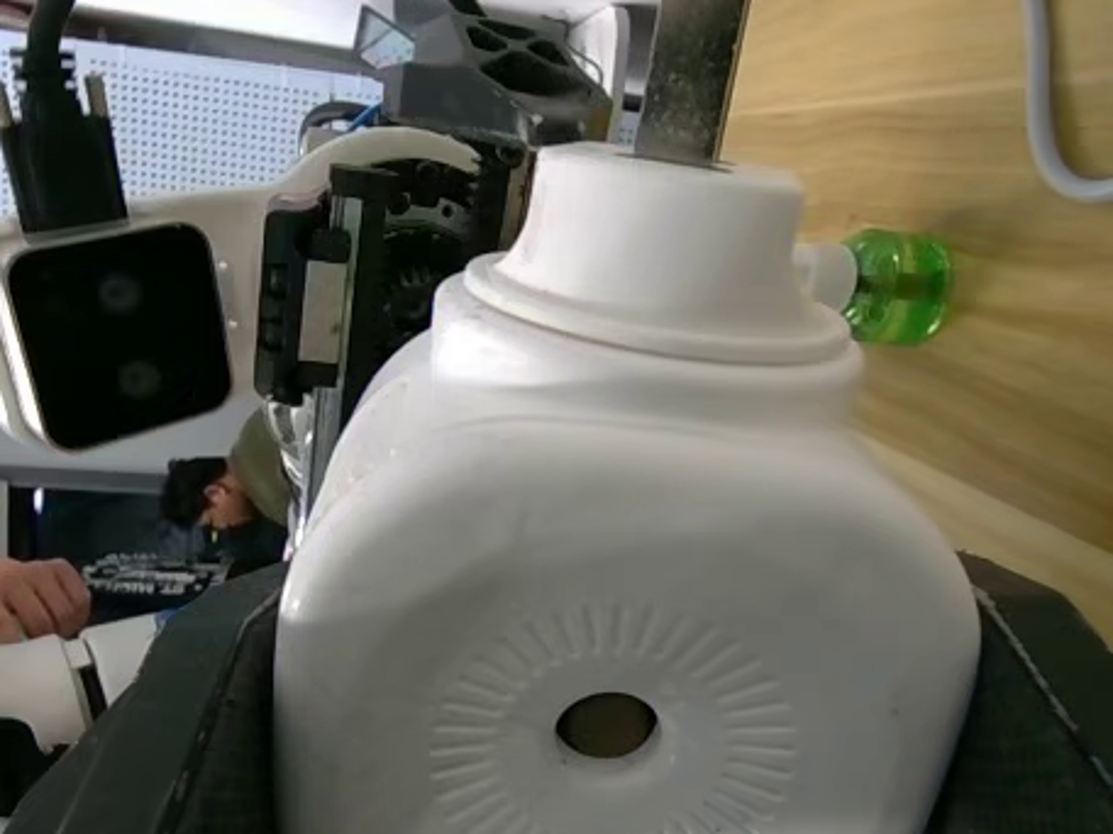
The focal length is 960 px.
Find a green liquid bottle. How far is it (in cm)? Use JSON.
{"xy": [901, 296], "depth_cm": 36.6}
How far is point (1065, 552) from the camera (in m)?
0.316
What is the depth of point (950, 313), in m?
0.375
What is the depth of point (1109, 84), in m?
0.309
